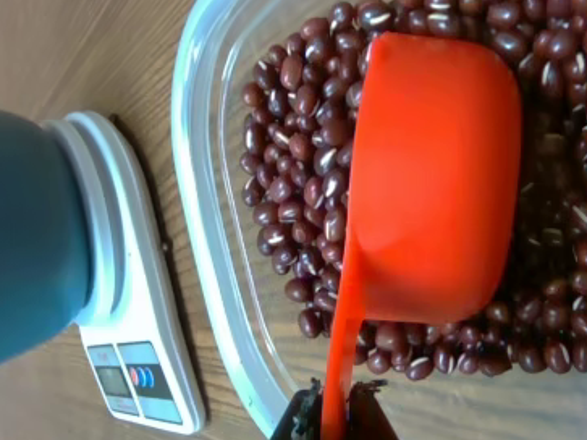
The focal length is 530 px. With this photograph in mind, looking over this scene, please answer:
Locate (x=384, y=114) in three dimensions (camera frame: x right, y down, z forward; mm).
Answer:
(17, -19, 95)

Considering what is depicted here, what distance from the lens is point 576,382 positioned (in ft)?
0.46

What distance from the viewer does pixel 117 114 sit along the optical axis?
370mm

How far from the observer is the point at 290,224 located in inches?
5.45

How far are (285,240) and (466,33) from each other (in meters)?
0.07

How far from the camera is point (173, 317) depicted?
1.074ft

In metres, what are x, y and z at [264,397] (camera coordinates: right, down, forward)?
(-0.007, 0.043, 0.129)

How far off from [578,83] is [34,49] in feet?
1.68

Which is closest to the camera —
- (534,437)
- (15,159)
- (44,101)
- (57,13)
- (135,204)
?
(534,437)

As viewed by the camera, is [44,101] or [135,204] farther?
[44,101]

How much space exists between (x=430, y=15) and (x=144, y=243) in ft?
0.81

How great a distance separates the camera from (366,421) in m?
0.08

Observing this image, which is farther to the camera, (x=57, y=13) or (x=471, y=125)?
(x=57, y=13)

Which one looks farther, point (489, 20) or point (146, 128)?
point (146, 128)

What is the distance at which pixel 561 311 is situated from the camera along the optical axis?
0.11 m

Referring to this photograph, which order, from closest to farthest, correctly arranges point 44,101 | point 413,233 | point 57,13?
point 413,233
point 57,13
point 44,101

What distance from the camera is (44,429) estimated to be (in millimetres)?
733

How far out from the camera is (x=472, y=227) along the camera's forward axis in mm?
92

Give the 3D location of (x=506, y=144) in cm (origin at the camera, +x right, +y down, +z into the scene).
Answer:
(4.0, -1.4, 9.5)

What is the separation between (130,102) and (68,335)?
1.013 ft

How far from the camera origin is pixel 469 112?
9.3 cm

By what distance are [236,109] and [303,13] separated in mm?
31

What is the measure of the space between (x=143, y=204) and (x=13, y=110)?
359 mm
